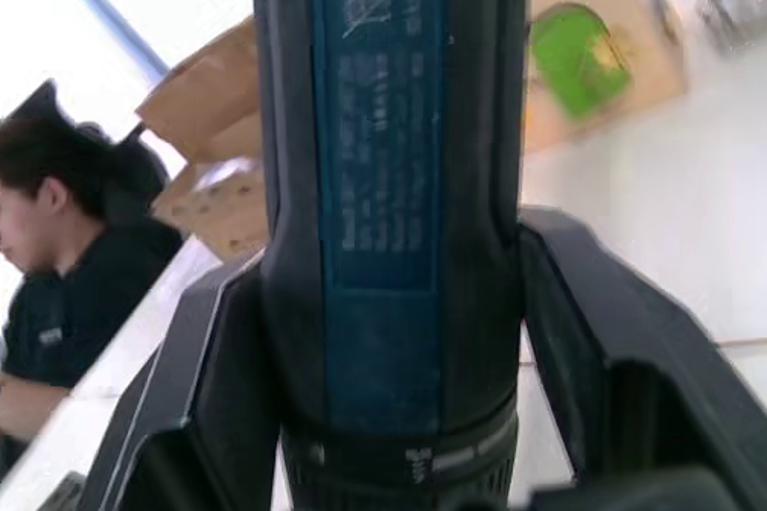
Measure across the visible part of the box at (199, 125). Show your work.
Actual span ≈ 19.5 cm
Endpoints: (195, 54), (207, 245)
Span in the image = √((207 − 195)² + (245 − 54)²) = 191 px
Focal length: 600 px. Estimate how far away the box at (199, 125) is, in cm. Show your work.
Distance = focal length × actual span ÷ span in the image = 600 × 19.5 ÷ 191 = 61.3 cm
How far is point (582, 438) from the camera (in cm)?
6.5
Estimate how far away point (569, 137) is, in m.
0.412
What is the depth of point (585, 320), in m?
0.062
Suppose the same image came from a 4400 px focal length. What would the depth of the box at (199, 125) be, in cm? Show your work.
Distance = focal length × actual span ÷ span in the image = 4400 × 19.5 ÷ 191 = 449.2 cm
